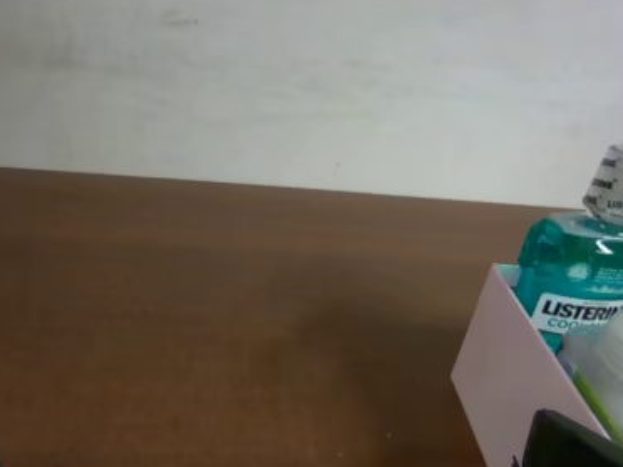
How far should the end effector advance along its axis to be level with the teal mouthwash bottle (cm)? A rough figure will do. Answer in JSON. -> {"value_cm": 18}
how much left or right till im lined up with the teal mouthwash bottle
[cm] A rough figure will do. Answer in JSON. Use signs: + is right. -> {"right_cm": 17}
